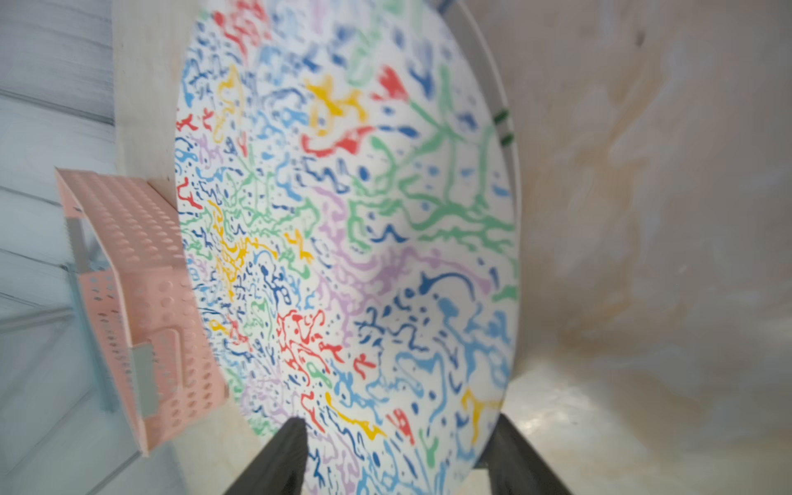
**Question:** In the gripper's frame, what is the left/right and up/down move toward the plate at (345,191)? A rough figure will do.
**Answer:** left: 2 centimetres; up: 6 centimetres

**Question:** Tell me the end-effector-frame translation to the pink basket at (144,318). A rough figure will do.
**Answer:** left: 20 centimetres; down: 5 centimetres; forward: 12 centimetres

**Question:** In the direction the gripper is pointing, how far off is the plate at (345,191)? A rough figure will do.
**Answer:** 5 centimetres

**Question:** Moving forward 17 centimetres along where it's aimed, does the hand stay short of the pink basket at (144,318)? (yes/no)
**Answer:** no

